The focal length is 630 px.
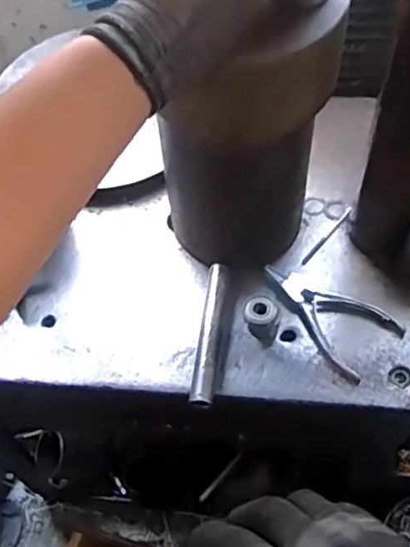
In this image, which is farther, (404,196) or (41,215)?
(404,196)

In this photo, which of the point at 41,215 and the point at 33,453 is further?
the point at 33,453

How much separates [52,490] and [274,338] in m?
0.522

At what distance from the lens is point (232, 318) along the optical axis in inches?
22.87

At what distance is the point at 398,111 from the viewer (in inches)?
19.21

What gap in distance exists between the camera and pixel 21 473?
0.912 metres

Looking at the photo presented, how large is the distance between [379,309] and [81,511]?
58.5cm

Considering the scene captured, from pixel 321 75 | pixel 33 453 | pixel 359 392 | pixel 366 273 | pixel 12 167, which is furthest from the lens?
pixel 33 453

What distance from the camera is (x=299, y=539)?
12.00 inches

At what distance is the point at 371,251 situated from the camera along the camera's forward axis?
1.989ft

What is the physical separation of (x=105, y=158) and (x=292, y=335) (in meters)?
0.282

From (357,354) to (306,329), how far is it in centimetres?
5.0

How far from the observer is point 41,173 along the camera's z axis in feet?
1.023

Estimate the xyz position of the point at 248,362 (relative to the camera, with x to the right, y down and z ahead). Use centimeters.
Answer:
(3.9, 8.0, 55.8)

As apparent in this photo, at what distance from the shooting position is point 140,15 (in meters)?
0.337

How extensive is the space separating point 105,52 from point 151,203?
0.343 meters

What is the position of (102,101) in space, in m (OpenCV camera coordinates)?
(-0.053, -0.088, 0.330)

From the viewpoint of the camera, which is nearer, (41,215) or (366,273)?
(41,215)

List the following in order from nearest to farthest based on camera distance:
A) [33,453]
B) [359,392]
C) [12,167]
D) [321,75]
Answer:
1. [12,167]
2. [321,75]
3. [359,392]
4. [33,453]

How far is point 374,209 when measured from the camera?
0.574 meters

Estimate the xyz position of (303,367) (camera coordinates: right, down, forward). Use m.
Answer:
(0.087, 0.084, 0.552)

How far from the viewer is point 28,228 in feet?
1.036

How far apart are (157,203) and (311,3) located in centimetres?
29.1
